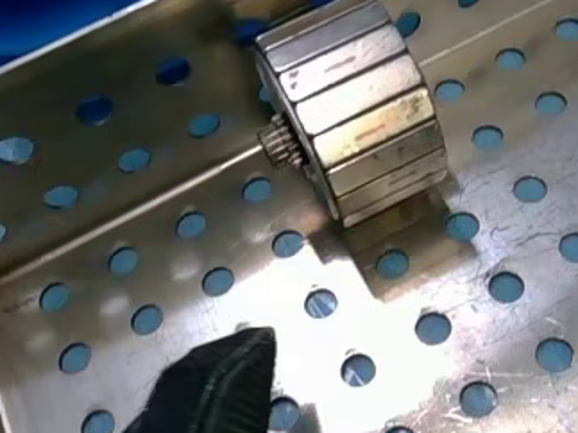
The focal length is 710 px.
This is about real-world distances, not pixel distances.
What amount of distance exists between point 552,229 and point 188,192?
7.0cm

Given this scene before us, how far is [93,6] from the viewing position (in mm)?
140

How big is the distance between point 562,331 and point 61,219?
9.3cm

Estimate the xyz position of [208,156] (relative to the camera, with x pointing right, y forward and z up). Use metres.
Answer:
(-0.016, 0.144, 0.011)

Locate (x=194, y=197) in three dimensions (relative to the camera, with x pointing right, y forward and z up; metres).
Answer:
(-0.018, 0.144, 0.003)

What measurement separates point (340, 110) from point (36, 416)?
7.4 cm

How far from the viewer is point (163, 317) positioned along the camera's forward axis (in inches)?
5.13

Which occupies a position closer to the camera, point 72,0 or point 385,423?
point 385,423

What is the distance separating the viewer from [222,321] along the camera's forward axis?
0.127 m

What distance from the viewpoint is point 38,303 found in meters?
0.138

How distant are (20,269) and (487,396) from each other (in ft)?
0.300

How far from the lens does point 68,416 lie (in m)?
0.123

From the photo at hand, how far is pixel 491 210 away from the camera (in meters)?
0.128

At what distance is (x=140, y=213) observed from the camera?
0.144 metres

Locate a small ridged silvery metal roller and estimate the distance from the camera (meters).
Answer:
(351, 106), 0.115 meters

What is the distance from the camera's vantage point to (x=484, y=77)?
0.145 meters

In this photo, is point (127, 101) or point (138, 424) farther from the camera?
point (127, 101)

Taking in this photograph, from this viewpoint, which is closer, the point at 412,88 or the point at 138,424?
the point at 138,424
